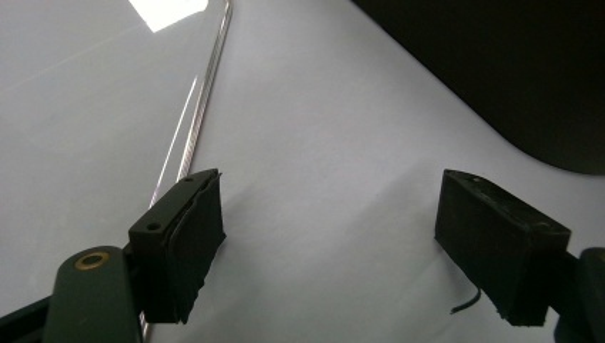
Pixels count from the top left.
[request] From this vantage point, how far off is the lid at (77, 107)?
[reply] approximately 0.126 meters
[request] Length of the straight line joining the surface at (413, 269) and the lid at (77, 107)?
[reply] approximately 0.143 meters
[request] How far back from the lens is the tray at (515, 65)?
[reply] approximately 0.097 meters
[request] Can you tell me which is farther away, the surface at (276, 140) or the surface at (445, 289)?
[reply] the surface at (276, 140)
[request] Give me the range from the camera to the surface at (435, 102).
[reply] approximately 0.125 meters
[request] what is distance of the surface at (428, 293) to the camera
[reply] approximately 0.099 meters
